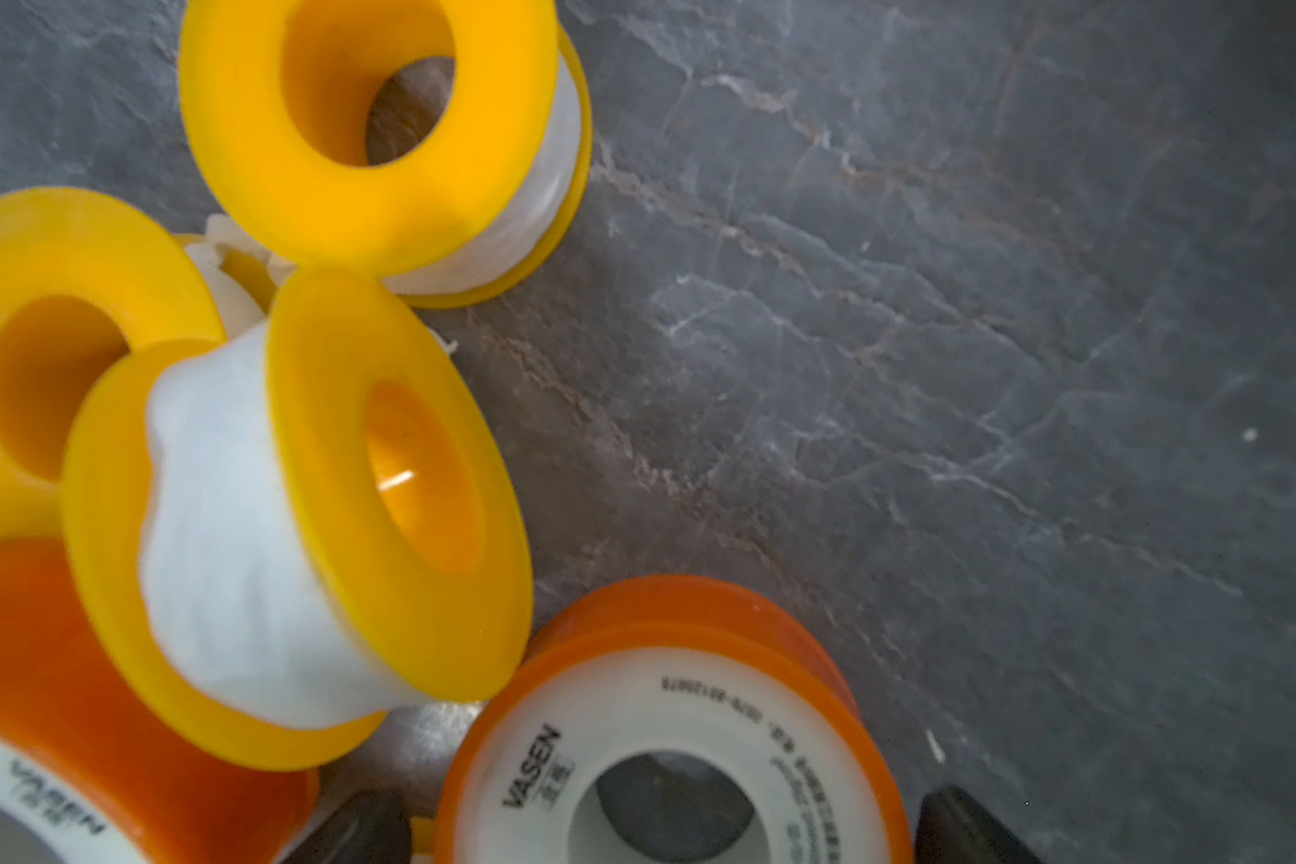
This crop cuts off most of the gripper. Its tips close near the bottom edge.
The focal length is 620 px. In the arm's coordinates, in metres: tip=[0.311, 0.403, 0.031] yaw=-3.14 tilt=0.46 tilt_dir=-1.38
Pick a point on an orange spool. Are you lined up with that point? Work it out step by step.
Orange spool: pixel (828, 826)
Spot straight below the gripper: (674, 757)
Error right in the picture ≈ 0.024 m
Error up in the picture ≈ 0.001 m
Picture right, in the arm's axes = (cos(yaw), sin(yaw)) = (cos(-3.14), sin(-3.14)) = (-1.000, -0.002)
Picture up, in the arm's axes = (-sin(yaw), cos(yaw)) = (0.002, -1.000)
Move = error right × picture right + error up × picture up = 0.024 × (-1.000, -0.002) + 0.001 × (0.002, -1.000) = (-0.024, -0.001) m
Goal = tip + move = (0.311, 0.403) + (-0.024, -0.001) = (0.287, 0.402) m
Distance to move = √((-0.024)² + (-0.001)²) = 0.024 m
Lined up (within 0.02 m)? 0.024 ≥ 0.02, so no
